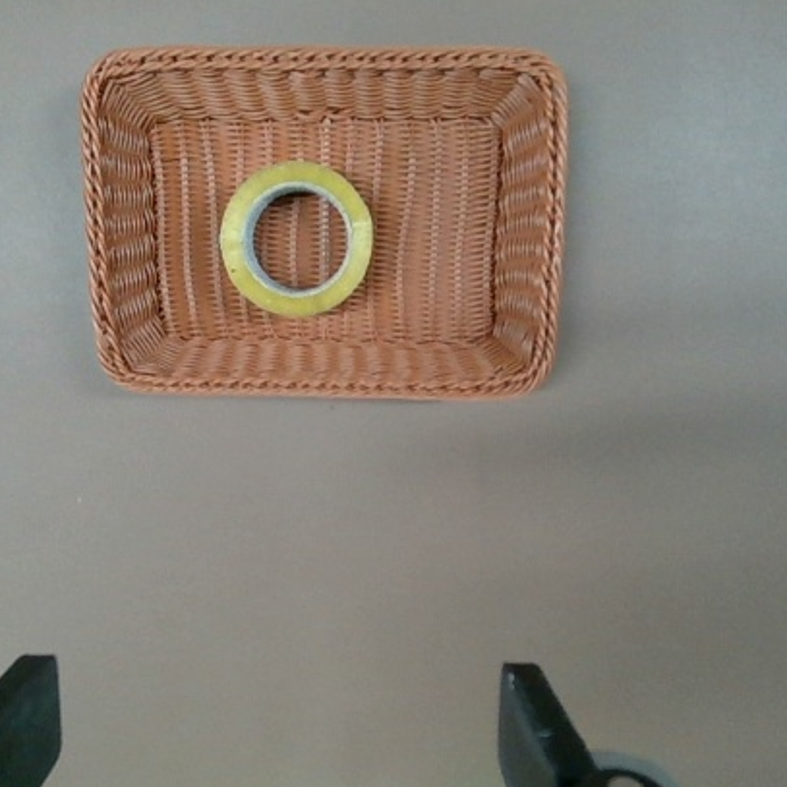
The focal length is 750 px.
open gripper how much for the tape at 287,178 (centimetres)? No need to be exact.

About 11cm.

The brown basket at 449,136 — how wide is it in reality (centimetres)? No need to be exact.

About 24cm.

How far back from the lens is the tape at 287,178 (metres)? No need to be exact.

About 0.55m.

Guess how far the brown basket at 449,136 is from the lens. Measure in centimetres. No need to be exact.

About 58cm.

